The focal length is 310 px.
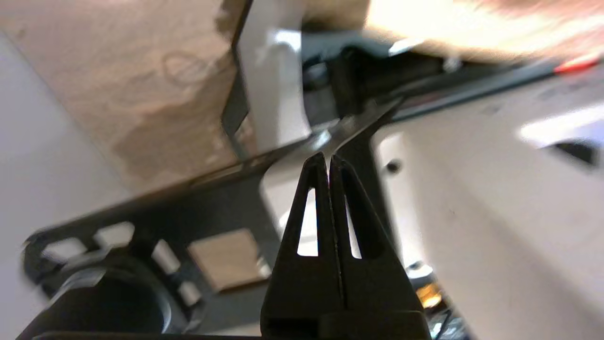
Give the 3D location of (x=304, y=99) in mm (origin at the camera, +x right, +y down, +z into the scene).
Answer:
(4, -119, 494)

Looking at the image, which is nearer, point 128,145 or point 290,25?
point 290,25

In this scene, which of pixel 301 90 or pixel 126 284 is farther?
pixel 301 90

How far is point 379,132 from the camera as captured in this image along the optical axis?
0.231m

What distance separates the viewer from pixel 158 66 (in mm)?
686

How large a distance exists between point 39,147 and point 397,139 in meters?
0.827

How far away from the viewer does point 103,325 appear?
22.0 cm

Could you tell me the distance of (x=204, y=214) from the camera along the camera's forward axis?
254 millimetres

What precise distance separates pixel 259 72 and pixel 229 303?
30.9 centimetres

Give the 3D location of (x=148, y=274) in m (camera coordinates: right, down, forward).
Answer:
(-0.128, 0.084, 0.258)

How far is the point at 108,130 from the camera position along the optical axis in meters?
0.791

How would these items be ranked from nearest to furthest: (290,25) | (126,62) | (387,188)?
(387,188)
(290,25)
(126,62)

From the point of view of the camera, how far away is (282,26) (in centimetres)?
40.3

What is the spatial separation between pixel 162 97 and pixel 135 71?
7.8 cm

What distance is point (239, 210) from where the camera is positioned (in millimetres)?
249

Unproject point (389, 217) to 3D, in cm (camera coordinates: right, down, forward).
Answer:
(7.3, 3.6, 25.7)

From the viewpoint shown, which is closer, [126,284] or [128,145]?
[126,284]

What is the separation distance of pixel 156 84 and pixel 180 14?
0.172 meters

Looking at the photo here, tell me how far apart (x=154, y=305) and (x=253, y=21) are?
348 millimetres

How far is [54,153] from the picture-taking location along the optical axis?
2.434 feet

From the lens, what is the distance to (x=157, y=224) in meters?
0.260

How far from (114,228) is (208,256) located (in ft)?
0.275

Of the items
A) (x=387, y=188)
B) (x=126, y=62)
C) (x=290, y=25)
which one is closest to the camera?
(x=387, y=188)
